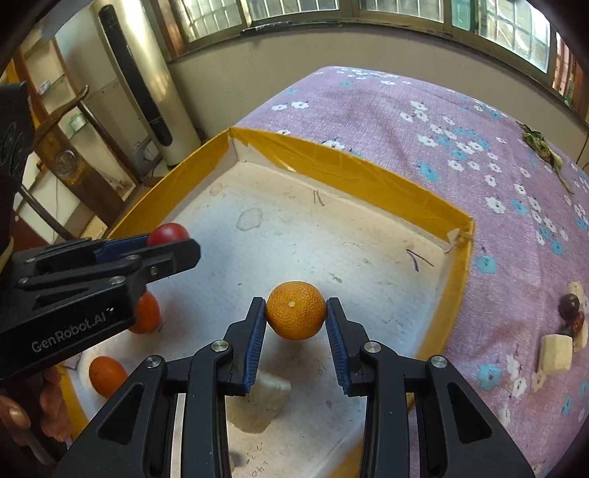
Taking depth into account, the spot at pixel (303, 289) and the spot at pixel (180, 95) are 2.042 metres apart.
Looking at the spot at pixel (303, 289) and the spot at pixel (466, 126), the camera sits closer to the spot at pixel (303, 289).
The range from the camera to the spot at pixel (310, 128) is 0.257 metres.
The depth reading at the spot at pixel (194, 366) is 0.062 metres.
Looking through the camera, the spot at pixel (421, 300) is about 0.131 metres away.
